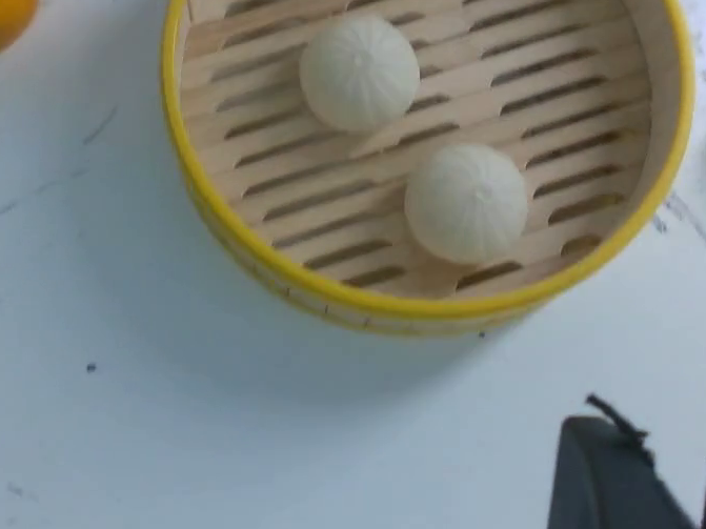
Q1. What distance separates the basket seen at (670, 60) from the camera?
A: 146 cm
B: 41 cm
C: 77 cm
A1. B

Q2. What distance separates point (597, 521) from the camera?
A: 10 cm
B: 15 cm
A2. A

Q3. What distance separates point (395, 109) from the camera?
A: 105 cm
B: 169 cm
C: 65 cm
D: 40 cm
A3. D

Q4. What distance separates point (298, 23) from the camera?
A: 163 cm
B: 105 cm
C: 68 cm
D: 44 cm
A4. D

